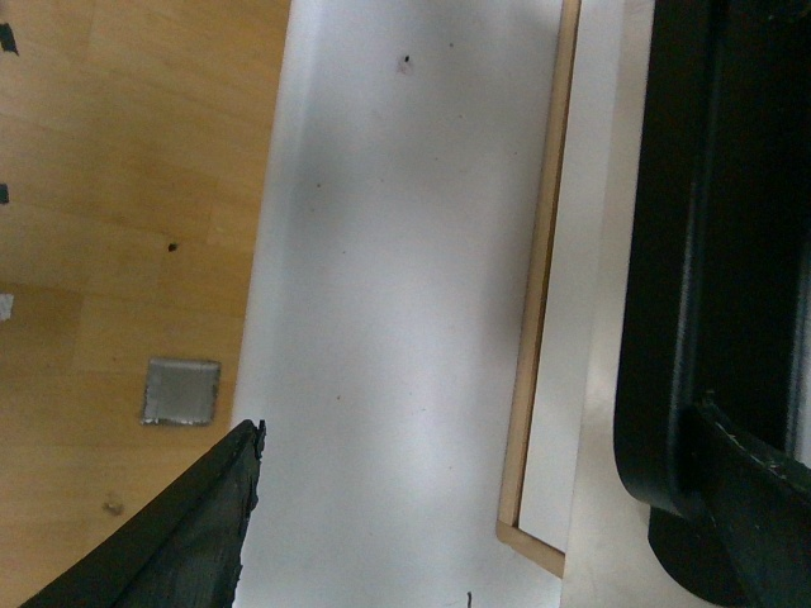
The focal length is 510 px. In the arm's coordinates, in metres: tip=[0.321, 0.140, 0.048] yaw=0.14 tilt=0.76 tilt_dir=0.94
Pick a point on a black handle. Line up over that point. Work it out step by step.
Black handle: pixel (684, 253)
Going straight down, the gripper lands at: (235, 356)
Error right in the picture ~ 0.033 m
Error up in the picture ~ 0.035 m
Picture right, in the arm's axes = (cos(yaw), sin(yaw)) = (cos(0.14), sin(0.14)) = (0.990, 0.140)
Picture up, in the arm's axes = (-sin(yaw), cos(yaw)) = (-0.140, 0.990)
Move = error right * picture right + error up * picture up = 0.033 * (0.990, 0.140) + 0.035 * (-0.140, 0.990) = (0.028, 0.039) m
New position = tip + move = (0.321, 0.140) + (0.028, 0.039) = (0.349, 0.179) m
Length of the move = sqrt(0.028**2 + 0.039**2) = 0.048 m
Lined up before the move (within 0.02 m)? 0.048 >= 0.02, so no
